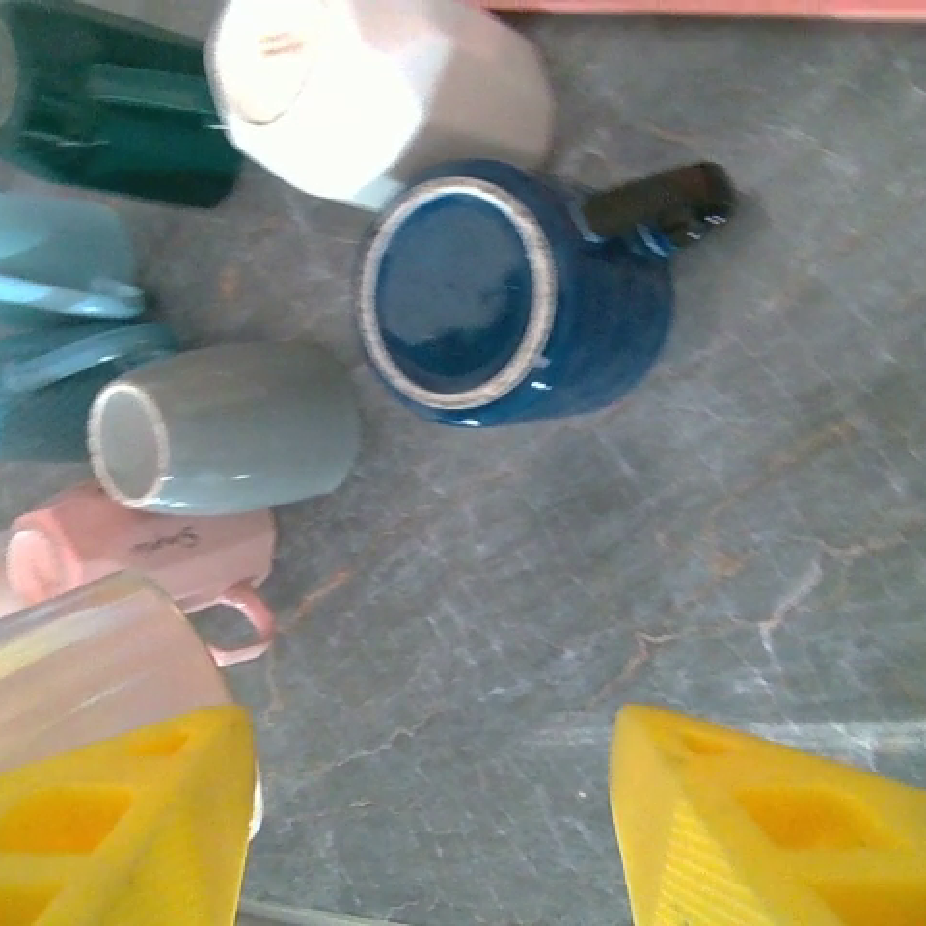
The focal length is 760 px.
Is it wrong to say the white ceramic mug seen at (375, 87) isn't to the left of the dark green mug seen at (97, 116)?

no

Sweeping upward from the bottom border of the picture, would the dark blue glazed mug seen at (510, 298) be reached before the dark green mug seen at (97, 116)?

yes

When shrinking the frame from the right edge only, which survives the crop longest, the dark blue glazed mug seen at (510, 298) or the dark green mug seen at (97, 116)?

the dark green mug

